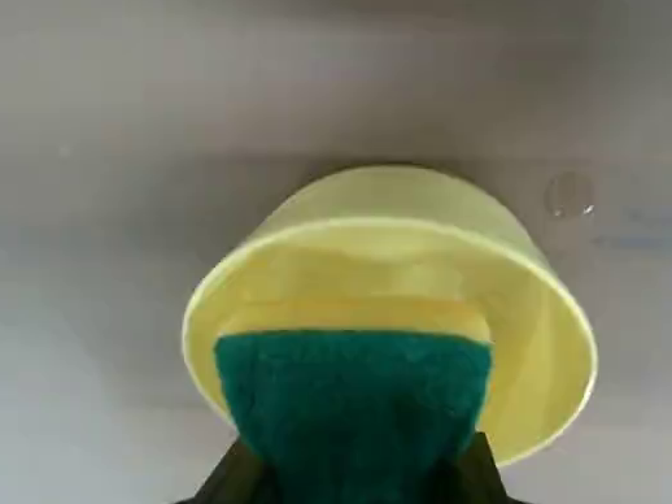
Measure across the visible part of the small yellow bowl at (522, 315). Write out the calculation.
Real size ≈ 9.7 cm
Edges: (206, 275), (593, 338)
Size in the image = sqrt((593 - 206)^2 + (338 - 275)^2) = 392 px
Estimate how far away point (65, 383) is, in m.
0.24
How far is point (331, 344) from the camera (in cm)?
10.7
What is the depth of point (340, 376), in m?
0.11
